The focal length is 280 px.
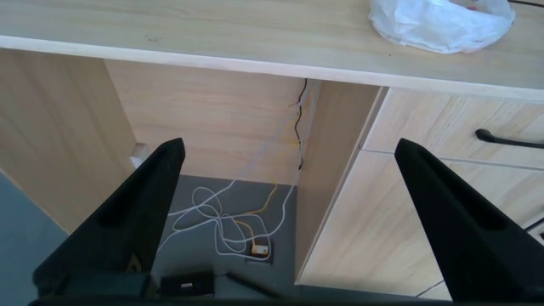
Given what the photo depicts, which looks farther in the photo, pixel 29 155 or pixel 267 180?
pixel 267 180

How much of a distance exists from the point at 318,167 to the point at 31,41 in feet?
2.226

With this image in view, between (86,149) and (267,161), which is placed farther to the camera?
(267,161)

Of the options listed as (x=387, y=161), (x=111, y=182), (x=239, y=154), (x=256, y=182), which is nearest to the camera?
(x=387, y=161)

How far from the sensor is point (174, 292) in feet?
3.429

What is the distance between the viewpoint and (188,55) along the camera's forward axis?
0.359 metres

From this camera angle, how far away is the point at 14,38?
36.0cm

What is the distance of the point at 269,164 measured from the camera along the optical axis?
4.095 ft

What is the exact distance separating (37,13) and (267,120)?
0.726m

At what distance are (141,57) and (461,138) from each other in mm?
487

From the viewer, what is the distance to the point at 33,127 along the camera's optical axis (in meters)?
0.688

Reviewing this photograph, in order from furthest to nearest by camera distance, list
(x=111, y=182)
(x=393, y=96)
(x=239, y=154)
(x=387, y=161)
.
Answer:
(x=239, y=154), (x=111, y=182), (x=387, y=161), (x=393, y=96)

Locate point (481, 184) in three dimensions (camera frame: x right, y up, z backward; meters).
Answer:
(0.397, -0.051, -0.523)

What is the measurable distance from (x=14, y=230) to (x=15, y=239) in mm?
43

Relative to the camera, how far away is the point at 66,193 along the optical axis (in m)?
0.837

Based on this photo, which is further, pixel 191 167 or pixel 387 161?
pixel 191 167

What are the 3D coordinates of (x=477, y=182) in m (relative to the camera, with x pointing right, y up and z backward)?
(0.387, -0.047, -0.520)

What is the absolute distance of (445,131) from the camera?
0.431m

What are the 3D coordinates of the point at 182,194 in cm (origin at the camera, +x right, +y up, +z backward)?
(-42.0, -17.6, -131.8)

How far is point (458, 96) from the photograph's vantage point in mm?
389

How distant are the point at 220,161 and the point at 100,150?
0.474 metres

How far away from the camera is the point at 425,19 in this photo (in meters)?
0.359

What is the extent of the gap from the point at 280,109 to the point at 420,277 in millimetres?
731
